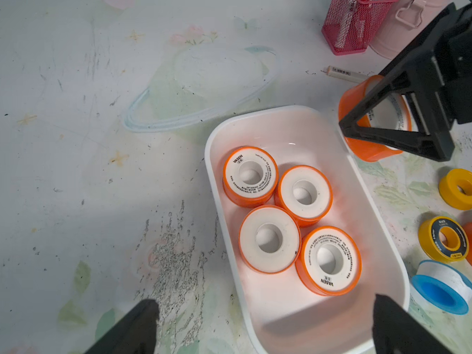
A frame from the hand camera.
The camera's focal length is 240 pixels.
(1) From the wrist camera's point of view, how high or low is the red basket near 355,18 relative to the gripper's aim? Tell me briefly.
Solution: You need 112 mm up.
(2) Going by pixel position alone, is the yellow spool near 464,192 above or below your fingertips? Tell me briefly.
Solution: The yellow spool near 464,192 appears above the fingertips in the 2D image.
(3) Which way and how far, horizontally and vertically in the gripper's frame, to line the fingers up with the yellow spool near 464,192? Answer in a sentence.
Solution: The gripper should go 298 mm to the right and 106 mm down.
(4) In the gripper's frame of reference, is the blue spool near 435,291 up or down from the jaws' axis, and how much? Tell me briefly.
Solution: Go 156 mm down.
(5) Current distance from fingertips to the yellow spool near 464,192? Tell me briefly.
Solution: 394 mm from the fingertips.
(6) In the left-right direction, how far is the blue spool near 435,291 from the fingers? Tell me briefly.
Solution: It's 197 mm to the right.
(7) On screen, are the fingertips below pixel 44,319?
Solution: No.
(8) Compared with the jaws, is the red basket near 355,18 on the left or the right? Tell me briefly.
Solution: Should be right.
